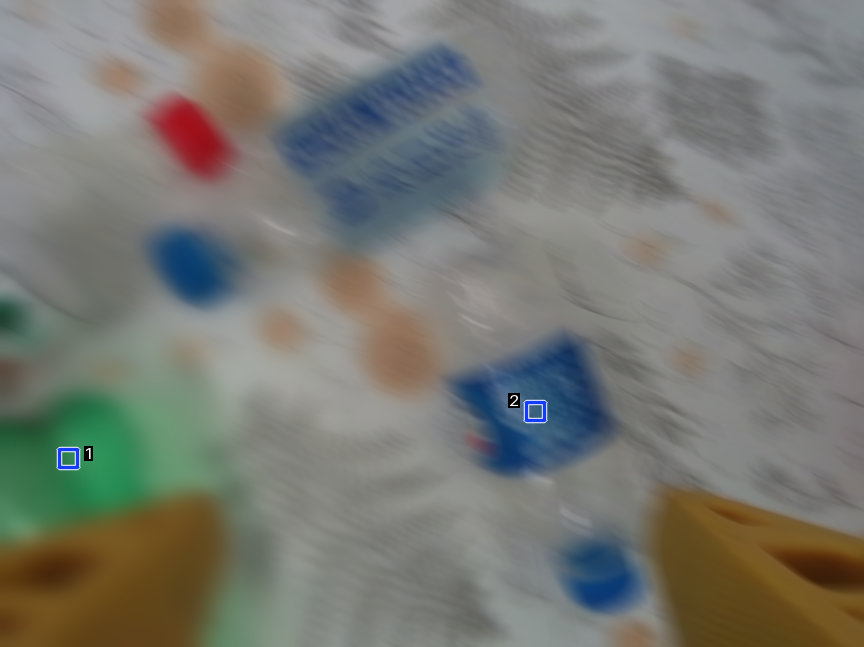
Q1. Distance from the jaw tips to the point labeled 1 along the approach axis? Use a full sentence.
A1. For the fingertips to be even with the point labeled 1, the arm must advance 79 millimetres.

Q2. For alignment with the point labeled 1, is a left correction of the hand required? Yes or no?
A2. Yes

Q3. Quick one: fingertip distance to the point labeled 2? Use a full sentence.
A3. The distance from the fingertips to the point labeled 2 is 108 millimetres.

